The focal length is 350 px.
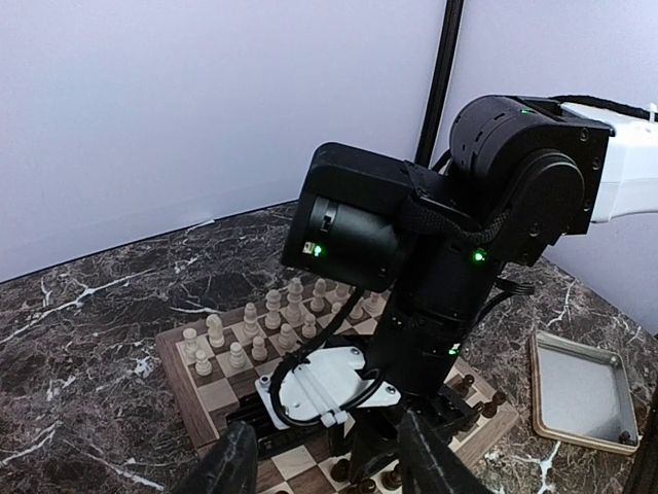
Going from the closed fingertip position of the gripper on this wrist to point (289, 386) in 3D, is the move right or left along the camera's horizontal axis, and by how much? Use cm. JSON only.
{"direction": "left", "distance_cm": 1.9}

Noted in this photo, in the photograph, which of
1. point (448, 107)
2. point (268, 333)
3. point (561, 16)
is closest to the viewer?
point (268, 333)

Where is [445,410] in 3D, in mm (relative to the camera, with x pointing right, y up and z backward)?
(78, -100, -195)

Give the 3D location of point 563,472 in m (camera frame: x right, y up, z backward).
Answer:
(0.263, -0.242, -0.263)

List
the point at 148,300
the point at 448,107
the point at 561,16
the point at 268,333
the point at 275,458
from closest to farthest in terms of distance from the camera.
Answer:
the point at 275,458
the point at 268,333
the point at 148,300
the point at 561,16
the point at 448,107

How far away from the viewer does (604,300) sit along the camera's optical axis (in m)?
0.520

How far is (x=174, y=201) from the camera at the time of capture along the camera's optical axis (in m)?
0.558

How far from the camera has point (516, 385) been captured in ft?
1.200

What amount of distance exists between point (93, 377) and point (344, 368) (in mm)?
295

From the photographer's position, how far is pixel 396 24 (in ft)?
2.038

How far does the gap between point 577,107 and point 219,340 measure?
36.3 centimetres

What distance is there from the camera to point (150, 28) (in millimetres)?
385

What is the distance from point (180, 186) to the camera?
552 mm

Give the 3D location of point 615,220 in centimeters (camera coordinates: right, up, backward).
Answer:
(58.6, 5.5, -53.0)

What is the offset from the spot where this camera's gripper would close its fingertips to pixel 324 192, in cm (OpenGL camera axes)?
(-0.1, 8.0, -7.2)

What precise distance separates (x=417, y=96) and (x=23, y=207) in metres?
0.837

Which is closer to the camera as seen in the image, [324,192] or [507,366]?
[324,192]

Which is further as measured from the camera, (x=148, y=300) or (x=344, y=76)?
(x=344, y=76)

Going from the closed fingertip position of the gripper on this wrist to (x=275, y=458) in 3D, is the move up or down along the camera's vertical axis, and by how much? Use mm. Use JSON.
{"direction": "down", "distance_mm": 121}

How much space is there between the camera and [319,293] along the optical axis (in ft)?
1.324

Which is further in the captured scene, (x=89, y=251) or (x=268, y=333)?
(x=89, y=251)

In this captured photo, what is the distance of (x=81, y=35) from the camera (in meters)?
0.332

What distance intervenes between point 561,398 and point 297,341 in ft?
1.122

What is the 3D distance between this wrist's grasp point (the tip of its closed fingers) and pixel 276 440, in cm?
8.8

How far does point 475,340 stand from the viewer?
426mm

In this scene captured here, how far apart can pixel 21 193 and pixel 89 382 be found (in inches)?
11.84

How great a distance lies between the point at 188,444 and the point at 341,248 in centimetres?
25.0
